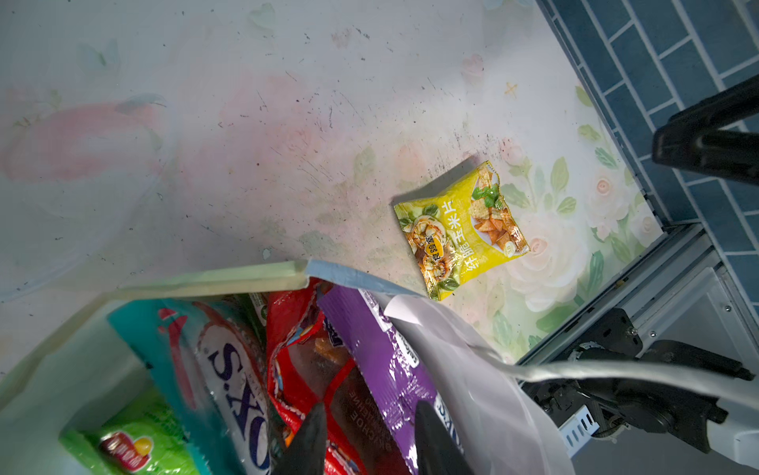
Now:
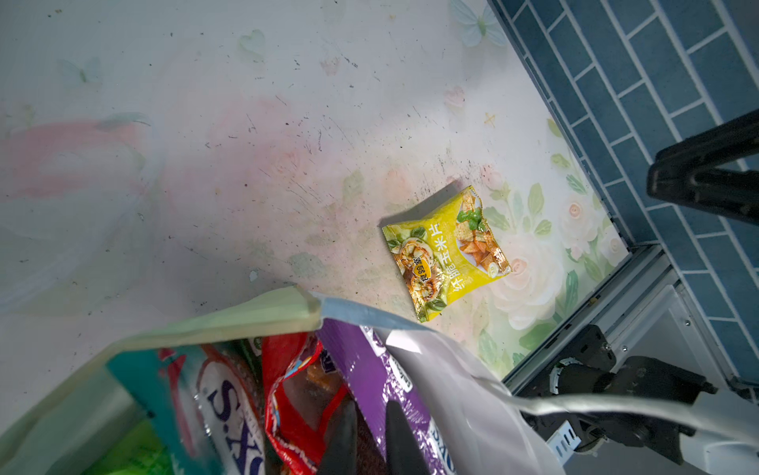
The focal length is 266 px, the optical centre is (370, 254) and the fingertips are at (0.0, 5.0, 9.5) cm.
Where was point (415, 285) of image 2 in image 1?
[427, 264]
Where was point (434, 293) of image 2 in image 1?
[447, 273]
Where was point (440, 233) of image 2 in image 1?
[453, 210]
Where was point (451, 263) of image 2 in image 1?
[464, 242]
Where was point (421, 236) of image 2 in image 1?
[434, 213]
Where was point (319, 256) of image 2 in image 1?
[330, 234]
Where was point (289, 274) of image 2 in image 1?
[301, 252]
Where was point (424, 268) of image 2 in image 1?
[436, 247]
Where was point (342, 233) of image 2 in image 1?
[353, 211]
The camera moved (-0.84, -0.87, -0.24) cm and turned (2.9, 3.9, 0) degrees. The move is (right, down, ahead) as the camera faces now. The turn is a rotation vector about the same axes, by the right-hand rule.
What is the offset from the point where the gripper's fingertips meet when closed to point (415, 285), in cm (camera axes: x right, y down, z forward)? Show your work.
Match in image 1: (427, 264)
Lens distortion: small
Corrected for the turn = (427, 264) rotated by (-2.9, -3.9, 0) degrees = (408, 277)
Disparity in y = 277 − 285 = -8 px, too small to triangulate
Depth ≈ 34.1 cm
Right of the camera ≈ 5.7 cm
Down from the camera ≈ 3.8 cm
Offset = (right, down, depth) − fingertips = (5.7, 3.8, 34.1) − (0.0, 5.0, 9.5) = (5.7, -1.2, 24.6) cm
Between the fingers? no
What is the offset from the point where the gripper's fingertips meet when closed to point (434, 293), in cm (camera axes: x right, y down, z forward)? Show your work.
Match in image 1: (447, 273)
Lens distortion: small
Corrected for the turn = (447, 273) rotated by (-2.9, -3.9, 0) degrees = (428, 286)
Disparity in y = 286 − 293 = -7 px, too small to triangulate
Depth ≈ 34.0 cm
Right of the camera ≈ 8.2 cm
Down from the camera ≈ 4.7 cm
Offset = (right, down, depth) − fingertips = (8.2, 4.7, 34.0) − (0.0, 5.0, 9.5) = (8.2, -0.3, 24.5) cm
Between the fingers? no
